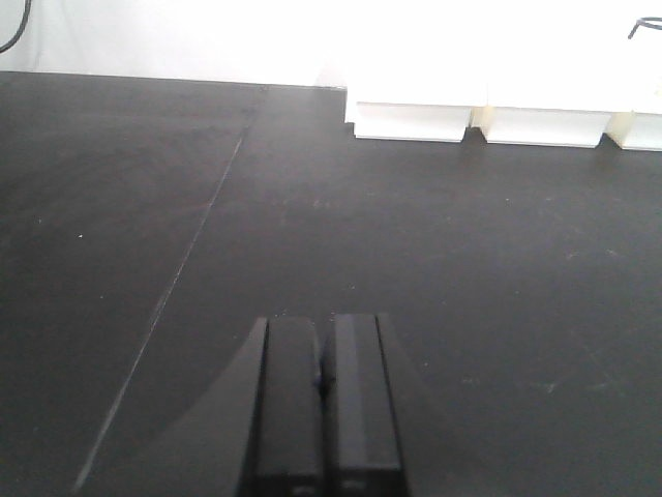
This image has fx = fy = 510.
### I want to know how far the point at <65, 31> is from the camera. Use a full sentence.
From where the picture was taken, the point at <65, 31> is about 0.774 m away.

### closer one? the point at <445, 183> / the point at <355, 141>
Use a full sentence.
Comparing the point at <445, 183> with the point at <355, 141>, the nearer to the camera is the point at <445, 183>.

### Estimate depth: the point at <339, 113>. Use a full sentence.
Seen from the camera, the point at <339, 113> lies at a depth of 0.693 m.

### Guess how far the point at <67, 435> is from the lens. Use a full sentence.
The estimated depth of the point at <67, 435> from the camera is 0.270 m.

### Any idea how far the point at <67, 435> is from the point at <65, 31>? Use a full sentence.
Taking depth into account, the point at <67, 435> and the point at <65, 31> are 0.693 m apart.

